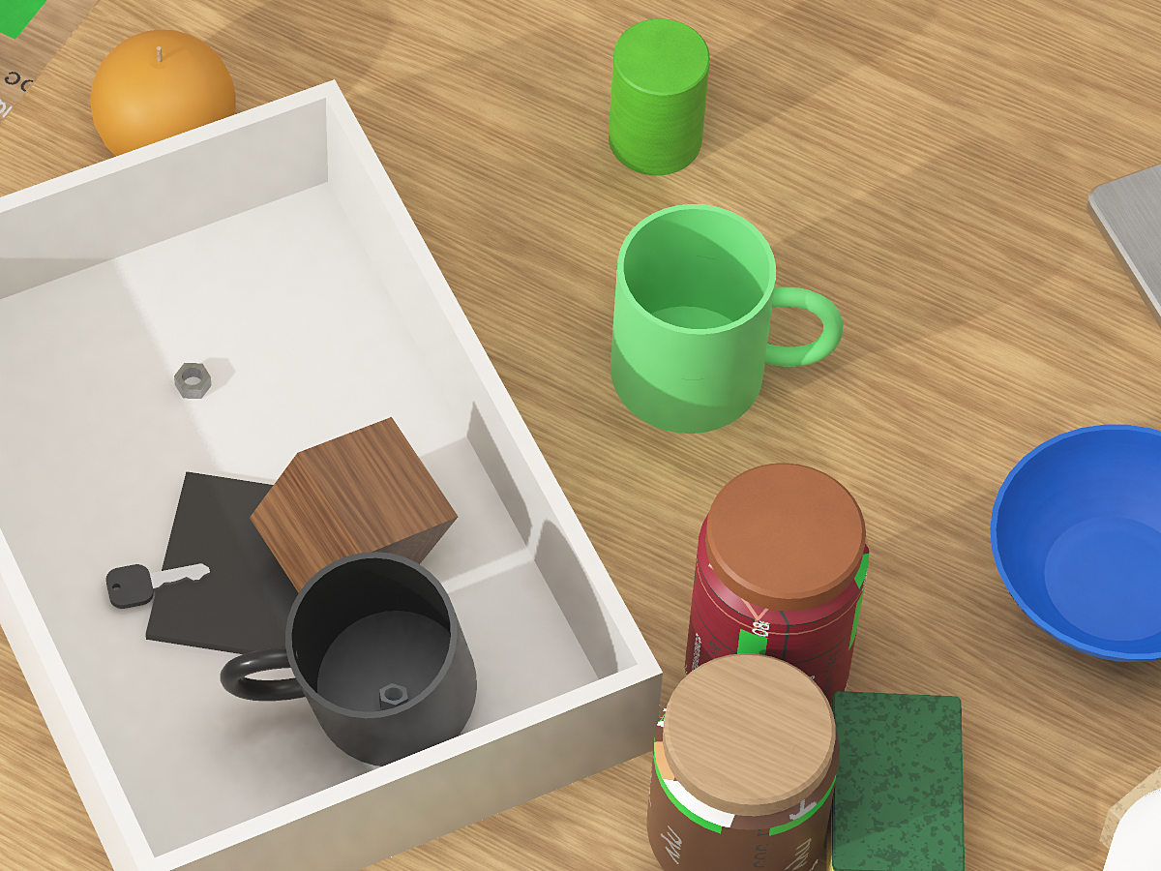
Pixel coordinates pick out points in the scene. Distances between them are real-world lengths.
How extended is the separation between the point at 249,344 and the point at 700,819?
15.22 inches

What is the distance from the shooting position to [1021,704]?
203.2 cm

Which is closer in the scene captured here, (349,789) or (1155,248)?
(349,789)

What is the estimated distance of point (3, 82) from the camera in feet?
10.396

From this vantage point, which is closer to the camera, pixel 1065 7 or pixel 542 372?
pixel 542 372

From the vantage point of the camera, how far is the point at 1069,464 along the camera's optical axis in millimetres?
2076

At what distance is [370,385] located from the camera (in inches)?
83.30

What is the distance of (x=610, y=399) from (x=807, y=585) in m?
0.248

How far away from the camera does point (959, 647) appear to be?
2.048 metres

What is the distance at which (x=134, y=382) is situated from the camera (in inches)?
83.15

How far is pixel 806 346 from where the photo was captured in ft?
6.904

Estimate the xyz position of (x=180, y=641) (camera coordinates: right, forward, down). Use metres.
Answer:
(-0.194, 2.028, 0.100)

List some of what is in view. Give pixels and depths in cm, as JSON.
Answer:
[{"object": "jar", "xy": [781, 573], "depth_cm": 190.8}, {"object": "nut", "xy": [193, 373], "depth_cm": 211.2}]

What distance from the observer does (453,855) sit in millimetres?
1978

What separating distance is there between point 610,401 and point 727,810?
11.76 inches

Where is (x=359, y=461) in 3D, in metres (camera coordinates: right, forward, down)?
(-0.106, 2.002, 0.012)

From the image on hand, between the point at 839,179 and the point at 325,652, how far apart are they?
39.8cm

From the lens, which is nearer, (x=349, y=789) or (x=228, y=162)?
(x=349, y=789)
